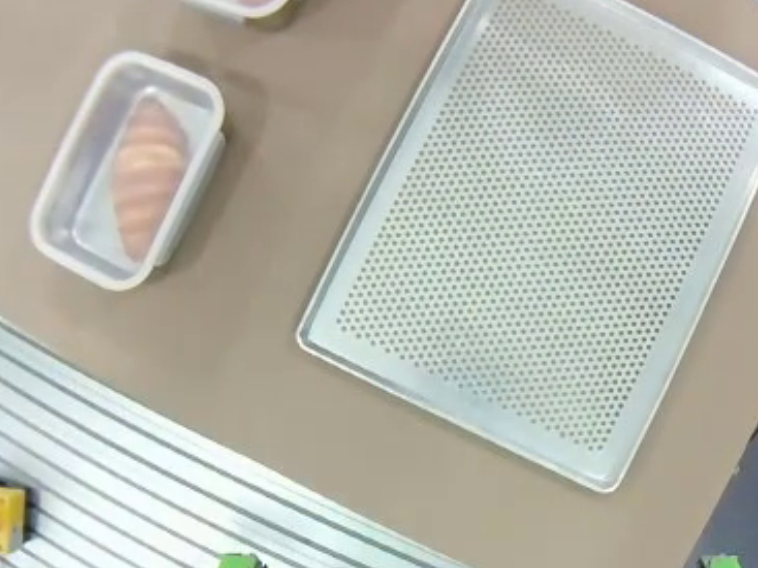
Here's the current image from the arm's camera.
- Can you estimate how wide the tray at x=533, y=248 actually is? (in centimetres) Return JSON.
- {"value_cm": 30.7}
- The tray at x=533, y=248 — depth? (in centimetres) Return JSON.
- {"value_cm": 63.7}
